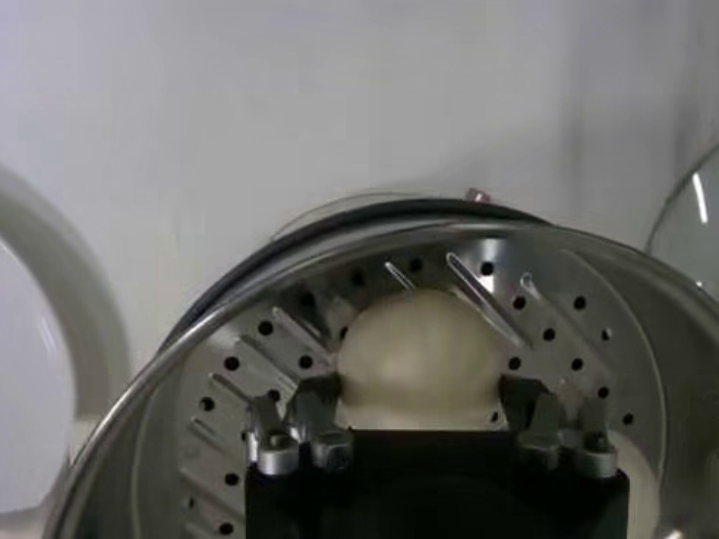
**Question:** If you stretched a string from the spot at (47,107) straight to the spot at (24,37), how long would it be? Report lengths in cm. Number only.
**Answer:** 4.2

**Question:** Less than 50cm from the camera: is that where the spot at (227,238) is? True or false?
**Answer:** true

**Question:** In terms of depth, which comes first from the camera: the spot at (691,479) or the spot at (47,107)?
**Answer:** spot at (691,479)

